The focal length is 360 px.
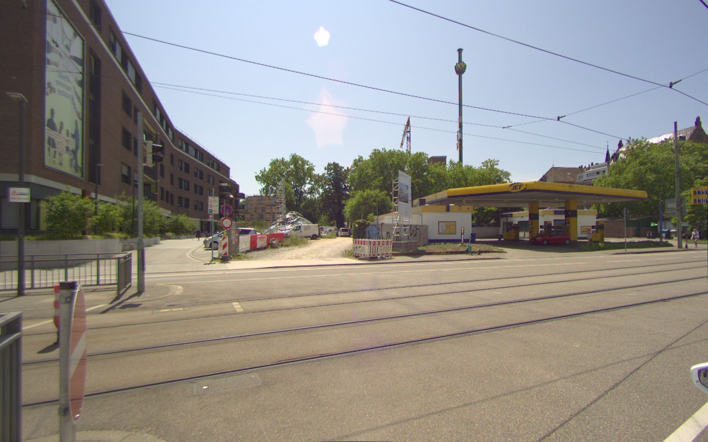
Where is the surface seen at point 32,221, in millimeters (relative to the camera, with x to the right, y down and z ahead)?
(-15494, -81, 17342)

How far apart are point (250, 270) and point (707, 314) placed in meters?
12.7

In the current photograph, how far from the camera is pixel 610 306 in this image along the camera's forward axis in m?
7.13

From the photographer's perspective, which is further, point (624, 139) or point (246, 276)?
point (624, 139)

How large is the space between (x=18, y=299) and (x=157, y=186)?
41634mm

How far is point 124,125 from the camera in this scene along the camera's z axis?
31.3 m

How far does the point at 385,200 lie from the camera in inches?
2618

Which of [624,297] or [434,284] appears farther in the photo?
[434,284]

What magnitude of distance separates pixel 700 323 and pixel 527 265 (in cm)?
943

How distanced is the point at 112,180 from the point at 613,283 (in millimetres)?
32280

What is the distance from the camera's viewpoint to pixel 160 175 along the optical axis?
4781cm

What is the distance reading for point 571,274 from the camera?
1234 cm

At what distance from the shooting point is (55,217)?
16.9 m

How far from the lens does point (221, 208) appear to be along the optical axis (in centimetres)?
1970

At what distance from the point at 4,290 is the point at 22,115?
11597mm

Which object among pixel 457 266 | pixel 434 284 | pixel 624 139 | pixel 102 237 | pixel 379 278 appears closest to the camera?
pixel 434 284

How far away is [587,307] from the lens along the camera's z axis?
7.21 meters

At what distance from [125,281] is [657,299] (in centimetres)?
1315

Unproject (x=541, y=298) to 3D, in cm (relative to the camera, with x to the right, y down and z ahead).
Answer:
(414, 162, 814)

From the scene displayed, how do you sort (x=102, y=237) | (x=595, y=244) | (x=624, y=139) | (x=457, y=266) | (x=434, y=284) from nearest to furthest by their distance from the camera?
(x=434, y=284) < (x=457, y=266) < (x=102, y=237) < (x=595, y=244) < (x=624, y=139)

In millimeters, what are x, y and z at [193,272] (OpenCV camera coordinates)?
(-6256, 1786, 13949)

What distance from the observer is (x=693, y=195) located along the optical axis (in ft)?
147

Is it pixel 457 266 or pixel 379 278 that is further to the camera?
pixel 457 266
